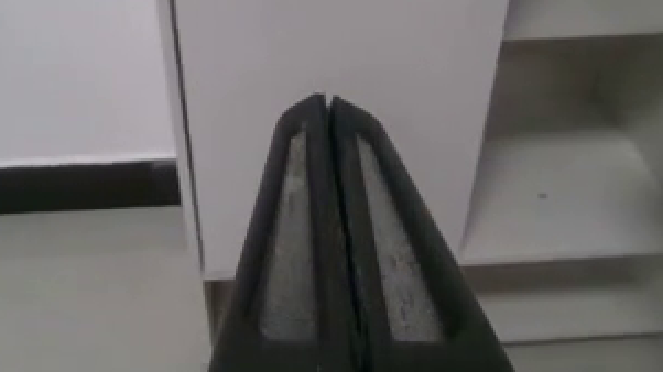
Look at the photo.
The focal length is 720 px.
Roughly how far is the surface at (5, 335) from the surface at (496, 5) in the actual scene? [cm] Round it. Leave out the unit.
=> 56
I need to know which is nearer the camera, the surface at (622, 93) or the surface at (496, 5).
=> surface at (496, 5)
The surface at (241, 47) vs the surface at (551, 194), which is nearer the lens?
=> surface at (241, 47)
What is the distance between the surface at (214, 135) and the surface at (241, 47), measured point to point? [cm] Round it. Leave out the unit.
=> 7
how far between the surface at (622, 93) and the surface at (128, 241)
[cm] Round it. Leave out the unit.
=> 55
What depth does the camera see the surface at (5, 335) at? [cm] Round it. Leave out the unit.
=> 70
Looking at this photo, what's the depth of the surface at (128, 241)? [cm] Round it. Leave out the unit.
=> 79
